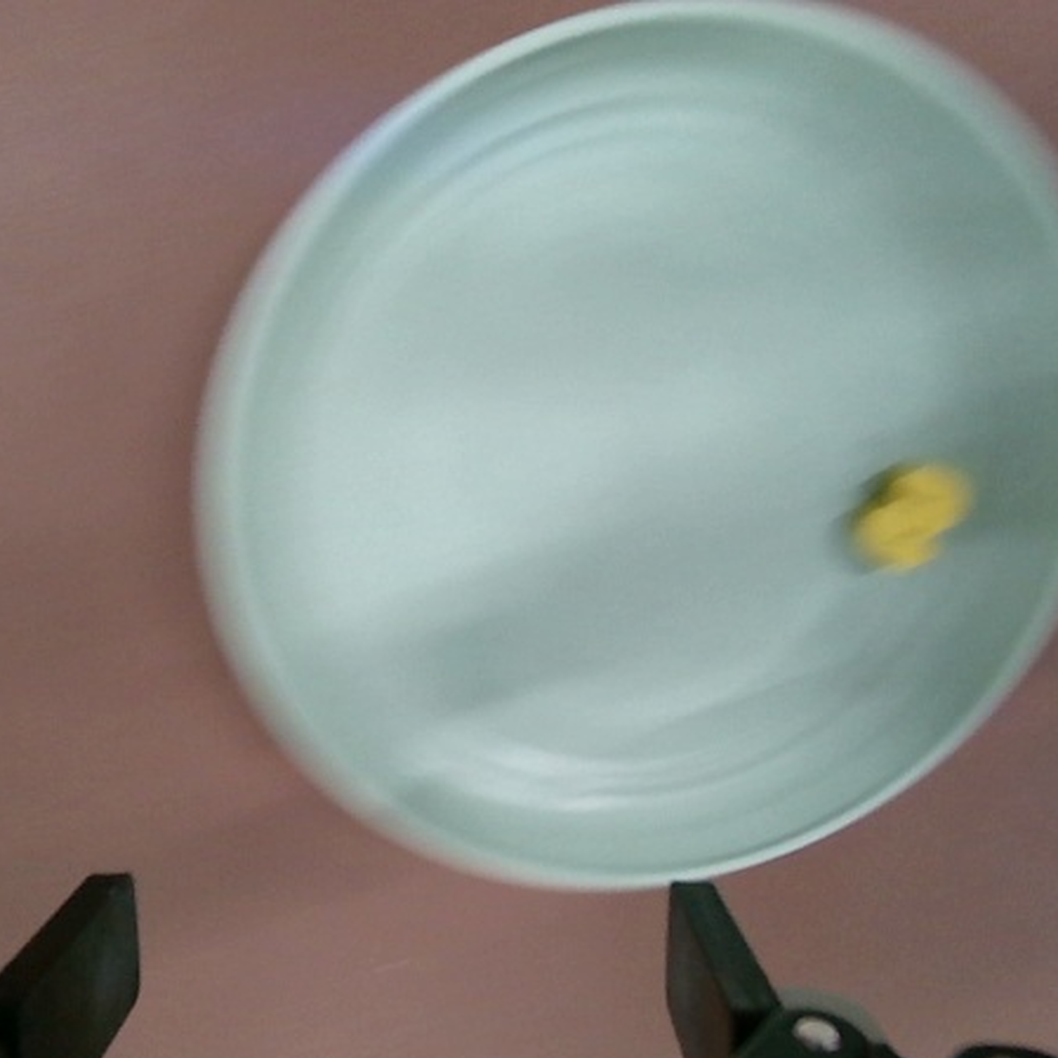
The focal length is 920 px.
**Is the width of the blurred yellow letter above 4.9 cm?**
Nope.

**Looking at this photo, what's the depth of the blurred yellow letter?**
Close to 22.1 cm.

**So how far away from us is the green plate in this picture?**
20.7 cm, roughly.

